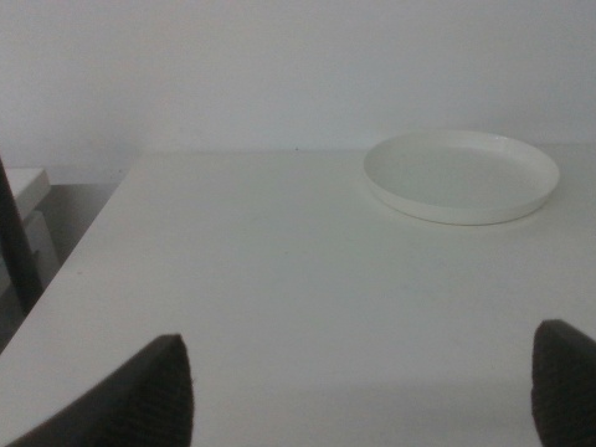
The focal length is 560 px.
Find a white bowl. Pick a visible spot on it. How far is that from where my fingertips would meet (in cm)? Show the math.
Where the fingertips would meet: pixel (372, 361), depth ≈ 11.9 cm
White bowl: pixel (457, 178), depth ≈ 55.9 cm
Forward = object depth - fingertip depth = 55.9 - 11.9 = 44.0 cm
Right of the fingertips ≈ 9.8 cm
Down from the fingertips ≈ -7.7 cm
Total distance = sqrt(forward^2 + right^2 + down^2) = sqrt(44.0^2 + 9.8^2 + (-7.7)^2) = 45.7 cm
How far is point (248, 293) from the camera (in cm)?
40.8
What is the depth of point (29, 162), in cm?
64.5
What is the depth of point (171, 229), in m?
0.49
